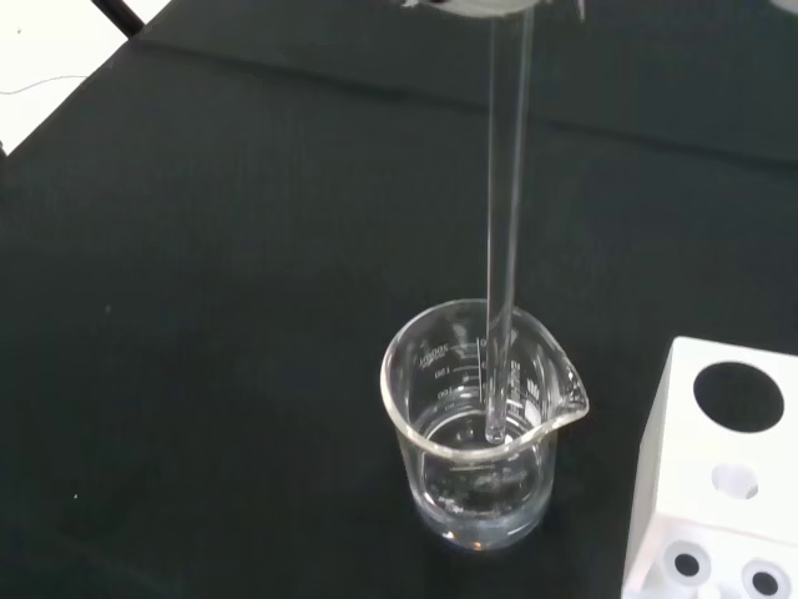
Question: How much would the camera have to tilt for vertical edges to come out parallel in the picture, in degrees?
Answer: 52

